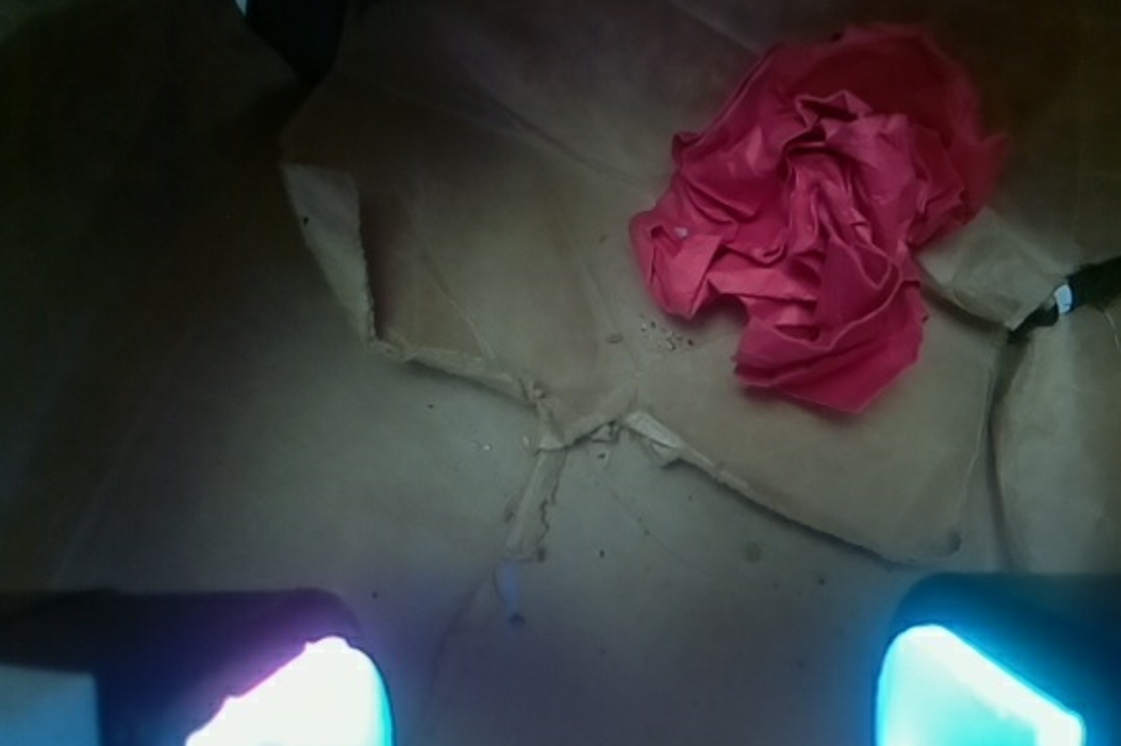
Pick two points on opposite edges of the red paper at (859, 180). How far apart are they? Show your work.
True size ≈ 5.4 cm
Opposite edges: (743, 305), (963, 70)
Apparent size = √((963 − 743)² + (305 − 70)²) = 322 px
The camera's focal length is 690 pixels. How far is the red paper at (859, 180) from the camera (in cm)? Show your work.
Distance = focal length × true size ÷ apparent size = 690 × 5.4 ÷ 322 = 11.6 cm
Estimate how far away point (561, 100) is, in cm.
13.9
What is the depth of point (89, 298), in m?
0.110
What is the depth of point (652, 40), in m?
0.135
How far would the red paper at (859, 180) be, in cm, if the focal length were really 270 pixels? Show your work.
Distance = focal length × true size ÷ apparent size = 270 × 5.4 ÷ 322 = 4.5 cm
